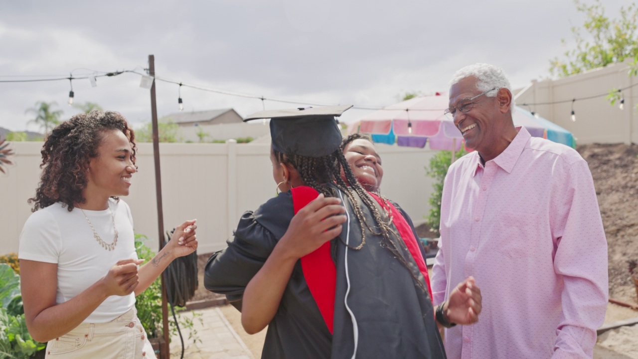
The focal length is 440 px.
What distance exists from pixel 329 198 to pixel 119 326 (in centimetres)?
137

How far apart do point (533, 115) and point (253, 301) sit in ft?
23.6

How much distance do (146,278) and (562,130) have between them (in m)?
6.57

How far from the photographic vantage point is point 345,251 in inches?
49.1

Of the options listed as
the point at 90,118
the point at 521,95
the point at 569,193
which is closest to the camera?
the point at 569,193

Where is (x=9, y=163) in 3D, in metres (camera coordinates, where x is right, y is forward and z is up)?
(-4.83, 6.81, 0.25)

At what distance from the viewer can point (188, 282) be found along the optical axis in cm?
376

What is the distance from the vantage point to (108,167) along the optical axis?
2.01 meters

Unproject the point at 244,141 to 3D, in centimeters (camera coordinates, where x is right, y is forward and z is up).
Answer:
(-483, 2852, 249)

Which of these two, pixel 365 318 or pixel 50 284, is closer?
pixel 365 318

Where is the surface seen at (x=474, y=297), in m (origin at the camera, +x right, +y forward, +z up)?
(0.51, 1.42, -0.38)

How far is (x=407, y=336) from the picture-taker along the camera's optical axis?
122 centimetres

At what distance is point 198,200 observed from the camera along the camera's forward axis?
895 cm

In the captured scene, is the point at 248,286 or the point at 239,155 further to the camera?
the point at 239,155

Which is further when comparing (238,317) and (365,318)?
(238,317)

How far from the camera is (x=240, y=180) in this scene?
943cm

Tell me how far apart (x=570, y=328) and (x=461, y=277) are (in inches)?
18.7

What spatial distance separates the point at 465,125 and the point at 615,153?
10867mm

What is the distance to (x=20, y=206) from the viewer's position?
729cm

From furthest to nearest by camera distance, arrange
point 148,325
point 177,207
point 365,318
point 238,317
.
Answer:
point 177,207 → point 238,317 → point 148,325 → point 365,318

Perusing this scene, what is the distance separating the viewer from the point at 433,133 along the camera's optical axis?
620cm

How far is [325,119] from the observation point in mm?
1396

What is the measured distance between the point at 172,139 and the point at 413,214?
16998mm
